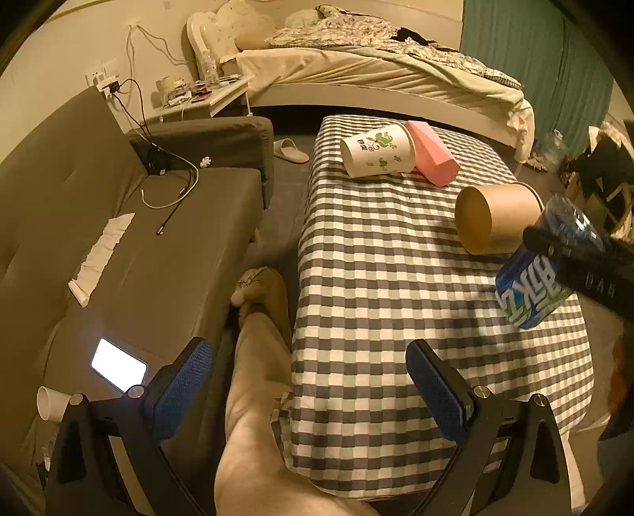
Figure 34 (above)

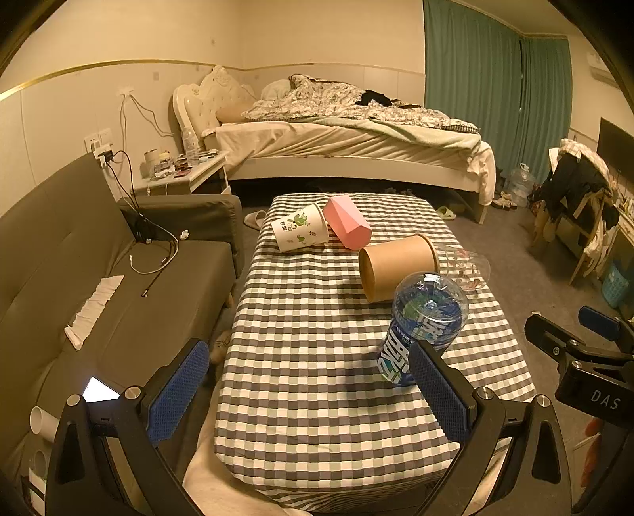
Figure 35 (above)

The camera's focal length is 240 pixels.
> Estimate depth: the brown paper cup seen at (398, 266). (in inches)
Approximately 10.8 in.
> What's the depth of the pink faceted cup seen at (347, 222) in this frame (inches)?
Its depth is about 15.2 in.
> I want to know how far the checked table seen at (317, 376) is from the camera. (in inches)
Looks like 9.6 in.
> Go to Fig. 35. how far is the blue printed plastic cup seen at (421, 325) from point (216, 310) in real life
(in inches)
Straight line: 26.3 in.
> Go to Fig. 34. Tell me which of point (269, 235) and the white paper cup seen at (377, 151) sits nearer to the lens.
The white paper cup seen at (377, 151) sits closer.
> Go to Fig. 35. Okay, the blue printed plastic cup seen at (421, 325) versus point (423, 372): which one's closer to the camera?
It's point (423, 372).
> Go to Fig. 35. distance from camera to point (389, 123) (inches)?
Roughly 46.5 in from the viewpoint.
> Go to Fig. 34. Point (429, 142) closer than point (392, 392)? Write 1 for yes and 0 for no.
0
